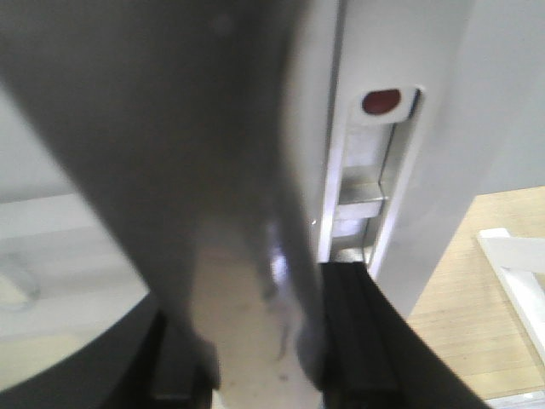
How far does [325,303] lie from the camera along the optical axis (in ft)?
0.278

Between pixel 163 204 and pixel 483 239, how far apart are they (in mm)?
1296

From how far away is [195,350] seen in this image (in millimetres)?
76

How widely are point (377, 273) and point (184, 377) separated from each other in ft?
0.379

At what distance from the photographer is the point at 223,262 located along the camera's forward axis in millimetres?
53

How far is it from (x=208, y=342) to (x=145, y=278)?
1.9cm

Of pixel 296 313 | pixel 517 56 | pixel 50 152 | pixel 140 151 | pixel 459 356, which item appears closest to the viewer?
pixel 140 151

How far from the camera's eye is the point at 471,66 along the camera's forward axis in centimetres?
10.3

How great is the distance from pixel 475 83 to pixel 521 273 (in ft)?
3.887

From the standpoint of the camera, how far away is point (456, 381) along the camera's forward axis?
6.8 centimetres

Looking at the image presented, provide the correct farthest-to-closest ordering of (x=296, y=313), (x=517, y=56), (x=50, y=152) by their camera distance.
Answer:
(x=50, y=152) → (x=517, y=56) → (x=296, y=313)

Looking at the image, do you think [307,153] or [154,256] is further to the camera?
[307,153]

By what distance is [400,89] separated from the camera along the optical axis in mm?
103

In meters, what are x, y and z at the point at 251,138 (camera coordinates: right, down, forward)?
(-0.002, -0.006, 0.051)

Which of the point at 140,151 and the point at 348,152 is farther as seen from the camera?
the point at 348,152

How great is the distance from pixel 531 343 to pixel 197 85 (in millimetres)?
1225

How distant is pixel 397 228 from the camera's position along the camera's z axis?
15.1cm

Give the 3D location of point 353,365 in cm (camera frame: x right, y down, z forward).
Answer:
(1.5, 3.0, 7.1)

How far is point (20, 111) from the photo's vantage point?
15.1 cm

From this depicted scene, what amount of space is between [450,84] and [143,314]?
0.089 metres

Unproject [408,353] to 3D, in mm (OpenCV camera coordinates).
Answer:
(25, 29, 74)

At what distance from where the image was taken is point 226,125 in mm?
43

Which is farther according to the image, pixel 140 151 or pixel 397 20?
pixel 397 20
